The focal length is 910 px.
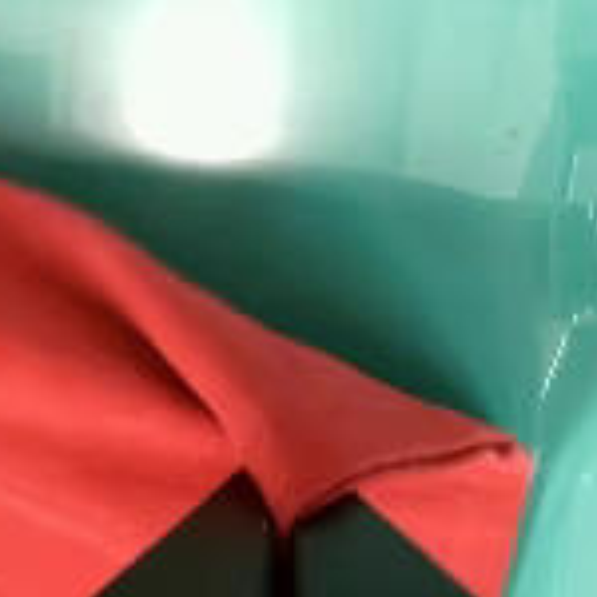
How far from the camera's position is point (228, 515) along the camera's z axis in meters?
0.133

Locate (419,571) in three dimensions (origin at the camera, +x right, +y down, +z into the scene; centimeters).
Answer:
(1.6, 3.5, 11.8)

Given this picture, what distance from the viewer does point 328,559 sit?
0.126 meters

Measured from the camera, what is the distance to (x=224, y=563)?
11.7cm

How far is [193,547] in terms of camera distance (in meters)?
0.122

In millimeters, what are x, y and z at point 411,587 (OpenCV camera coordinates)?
(14, 36, 113)

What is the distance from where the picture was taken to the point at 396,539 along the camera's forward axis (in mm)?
129

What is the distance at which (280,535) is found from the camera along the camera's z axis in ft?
0.441

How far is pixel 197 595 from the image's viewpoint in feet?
0.354

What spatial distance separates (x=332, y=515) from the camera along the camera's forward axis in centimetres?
13.7

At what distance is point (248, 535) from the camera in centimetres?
12.6
